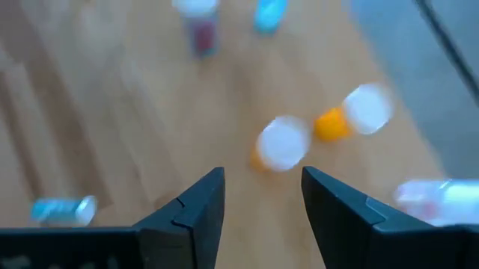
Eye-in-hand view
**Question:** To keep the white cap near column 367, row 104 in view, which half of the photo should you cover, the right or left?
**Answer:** left

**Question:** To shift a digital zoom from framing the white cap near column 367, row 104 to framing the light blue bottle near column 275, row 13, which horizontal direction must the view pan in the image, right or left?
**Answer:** left

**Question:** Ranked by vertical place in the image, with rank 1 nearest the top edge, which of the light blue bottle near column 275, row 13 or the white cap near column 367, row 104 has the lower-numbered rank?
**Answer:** the light blue bottle

